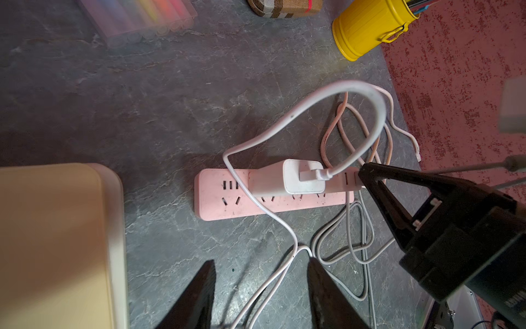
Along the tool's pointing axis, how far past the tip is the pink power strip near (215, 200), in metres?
Around 0.074 metres to go.
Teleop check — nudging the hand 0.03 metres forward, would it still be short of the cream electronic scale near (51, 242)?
No
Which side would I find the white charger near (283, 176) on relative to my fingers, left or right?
Right for the white charger near (283, 176).
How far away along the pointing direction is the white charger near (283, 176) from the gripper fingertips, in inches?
About 2.3 inches.
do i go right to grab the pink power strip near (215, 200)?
No
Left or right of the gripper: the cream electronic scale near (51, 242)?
Easy: left.
